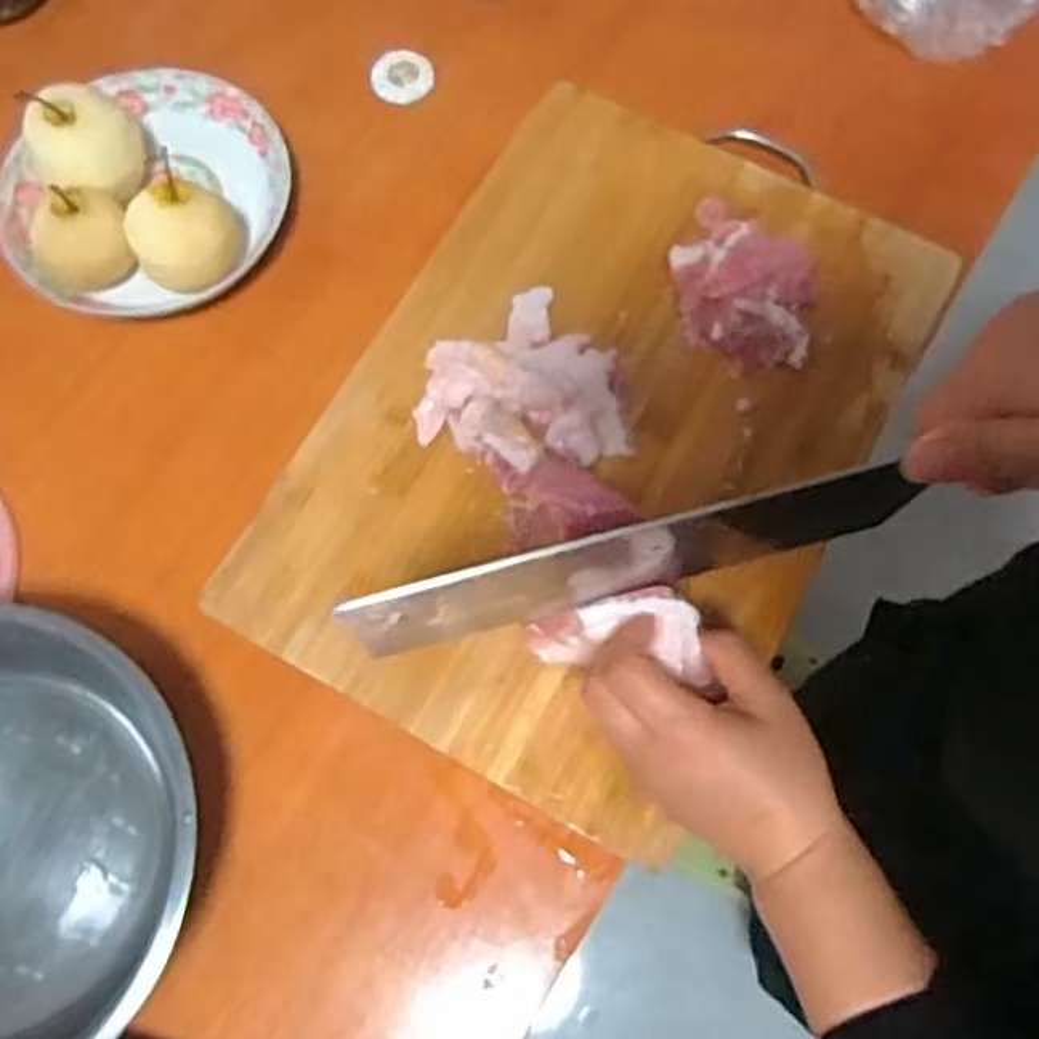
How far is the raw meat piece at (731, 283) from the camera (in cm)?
53.9
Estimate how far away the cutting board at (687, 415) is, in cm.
52.3
